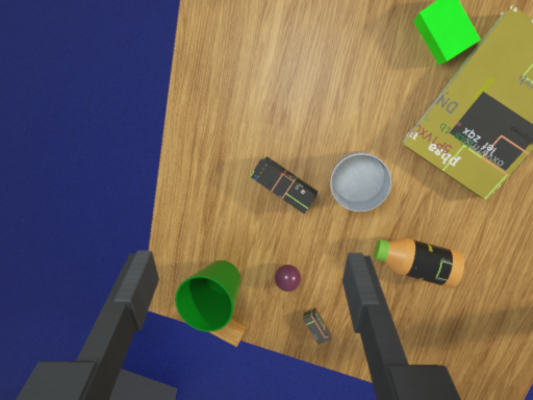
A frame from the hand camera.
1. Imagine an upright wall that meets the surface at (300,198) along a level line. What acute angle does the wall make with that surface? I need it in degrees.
roughly 90 deg
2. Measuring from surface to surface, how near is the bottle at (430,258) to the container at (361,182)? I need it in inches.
roughly 2 inches
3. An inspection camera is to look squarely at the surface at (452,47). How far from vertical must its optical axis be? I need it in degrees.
roughly 0 deg
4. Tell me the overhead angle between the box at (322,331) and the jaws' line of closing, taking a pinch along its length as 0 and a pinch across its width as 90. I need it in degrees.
roughly 58 deg
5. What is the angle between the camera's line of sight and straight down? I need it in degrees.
roughly 17 deg
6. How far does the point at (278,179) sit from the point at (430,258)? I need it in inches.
roughly 9 inches
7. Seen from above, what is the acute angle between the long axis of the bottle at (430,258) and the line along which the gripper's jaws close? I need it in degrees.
roughly 12 deg
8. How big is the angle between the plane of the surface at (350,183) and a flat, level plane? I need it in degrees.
roughly 0 deg
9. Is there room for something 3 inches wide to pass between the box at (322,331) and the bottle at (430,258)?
yep
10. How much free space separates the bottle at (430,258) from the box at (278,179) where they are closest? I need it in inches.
roughly 4 inches
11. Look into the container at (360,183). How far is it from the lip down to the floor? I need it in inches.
roughly 2 inches
